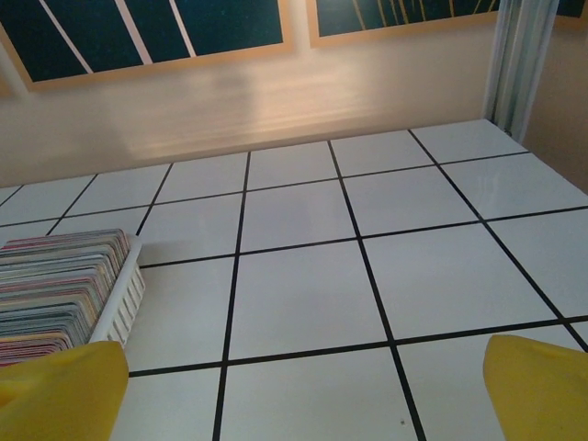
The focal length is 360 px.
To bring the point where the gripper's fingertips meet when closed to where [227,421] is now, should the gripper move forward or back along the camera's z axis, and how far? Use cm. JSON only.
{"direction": "forward", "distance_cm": 9.4}

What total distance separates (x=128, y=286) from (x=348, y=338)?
14.5cm

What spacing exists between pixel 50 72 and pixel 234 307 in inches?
15.36

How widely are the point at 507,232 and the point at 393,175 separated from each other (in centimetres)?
12.2

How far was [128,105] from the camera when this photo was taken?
45.4cm

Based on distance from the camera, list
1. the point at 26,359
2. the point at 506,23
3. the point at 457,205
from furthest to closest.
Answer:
the point at 506,23, the point at 457,205, the point at 26,359

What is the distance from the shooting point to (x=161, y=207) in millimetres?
375

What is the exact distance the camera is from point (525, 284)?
0.763 ft

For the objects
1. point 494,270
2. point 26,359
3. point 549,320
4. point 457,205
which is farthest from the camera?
point 457,205

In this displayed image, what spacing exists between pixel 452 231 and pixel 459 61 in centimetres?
27.1

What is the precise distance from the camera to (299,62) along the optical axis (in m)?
0.436

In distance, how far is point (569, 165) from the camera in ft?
1.237

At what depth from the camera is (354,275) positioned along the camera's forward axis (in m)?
0.260

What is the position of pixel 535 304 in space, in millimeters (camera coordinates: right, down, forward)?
(147, 49, 219)

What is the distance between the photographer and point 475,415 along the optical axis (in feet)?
0.568

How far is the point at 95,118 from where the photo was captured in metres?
0.461

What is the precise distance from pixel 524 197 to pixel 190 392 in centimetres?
29.9

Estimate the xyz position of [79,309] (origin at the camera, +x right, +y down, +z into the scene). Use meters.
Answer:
(-0.114, 0.045, 0.191)

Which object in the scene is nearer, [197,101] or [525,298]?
[525,298]

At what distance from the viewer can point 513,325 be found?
0.210 metres

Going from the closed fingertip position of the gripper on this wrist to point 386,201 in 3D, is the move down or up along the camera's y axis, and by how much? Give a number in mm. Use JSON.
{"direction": "up", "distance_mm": 55}

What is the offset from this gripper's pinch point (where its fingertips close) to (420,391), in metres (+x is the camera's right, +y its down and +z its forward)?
(0.063, 0.052, 0.093)

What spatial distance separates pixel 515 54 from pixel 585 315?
33.8 cm

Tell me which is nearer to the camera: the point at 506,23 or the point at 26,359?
the point at 26,359

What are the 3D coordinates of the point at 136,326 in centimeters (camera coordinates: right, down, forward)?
(-10.8, 7.0, 24.8)

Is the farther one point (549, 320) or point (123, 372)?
point (549, 320)

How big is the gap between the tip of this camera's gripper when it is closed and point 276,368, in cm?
12.5
